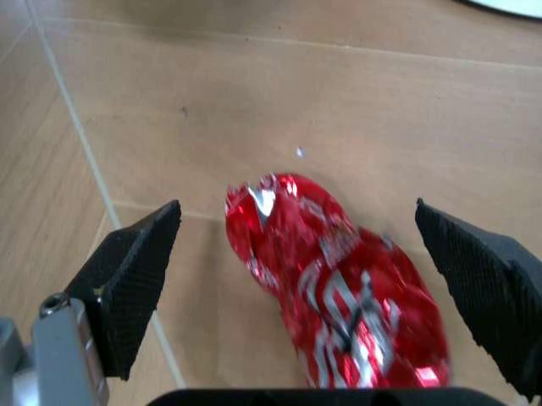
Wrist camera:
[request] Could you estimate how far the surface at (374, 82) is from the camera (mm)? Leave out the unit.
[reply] 235
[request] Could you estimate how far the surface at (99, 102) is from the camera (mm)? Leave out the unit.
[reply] 231
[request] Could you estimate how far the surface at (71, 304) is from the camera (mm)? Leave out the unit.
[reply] 69
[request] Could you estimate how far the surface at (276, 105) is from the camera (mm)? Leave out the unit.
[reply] 226
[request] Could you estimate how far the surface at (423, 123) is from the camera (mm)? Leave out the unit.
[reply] 219
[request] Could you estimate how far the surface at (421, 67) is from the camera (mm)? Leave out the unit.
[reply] 242
